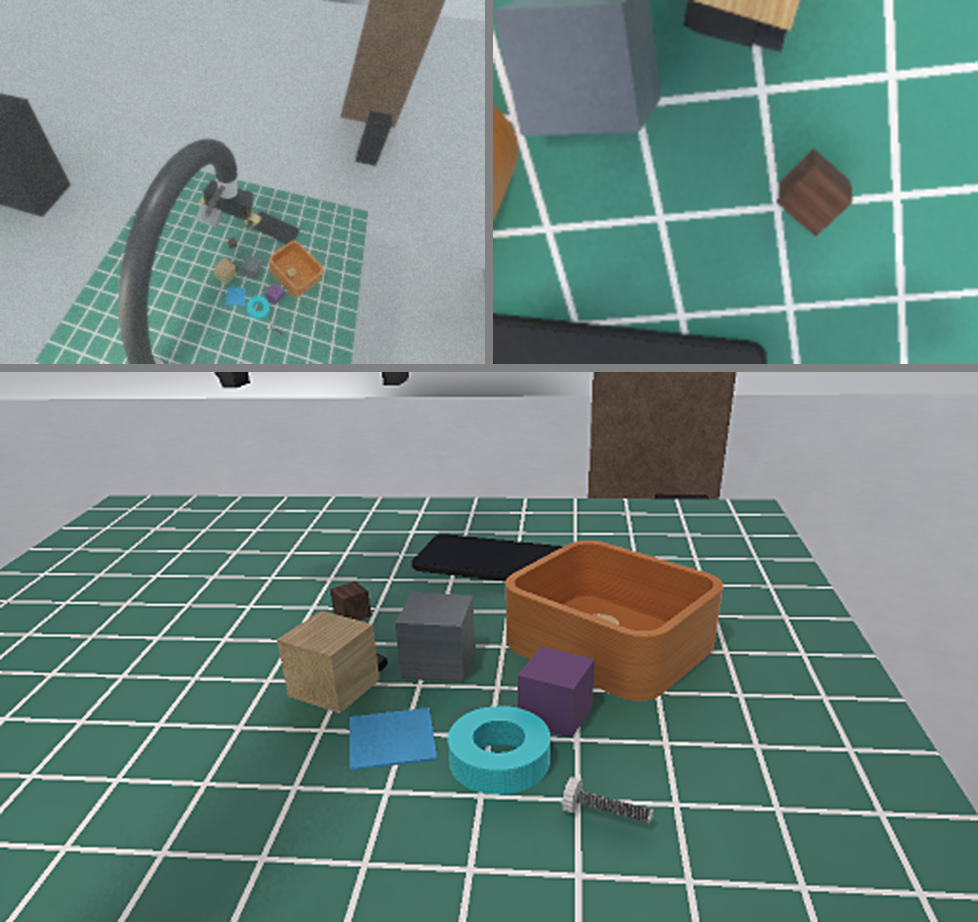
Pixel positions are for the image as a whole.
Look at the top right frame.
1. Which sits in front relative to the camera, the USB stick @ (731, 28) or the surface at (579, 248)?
Pretty sure it's the USB stick @ (731, 28).
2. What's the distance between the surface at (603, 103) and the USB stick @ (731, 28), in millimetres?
It comes to 62 mm.
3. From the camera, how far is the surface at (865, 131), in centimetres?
Roughly 31.4 cm from the viewpoint.
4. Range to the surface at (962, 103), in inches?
The depth is 12.0 in.
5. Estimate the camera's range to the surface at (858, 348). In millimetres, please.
I'd estimate 358 mm.
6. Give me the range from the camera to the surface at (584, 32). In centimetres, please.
Somewhere near 26.2 cm.
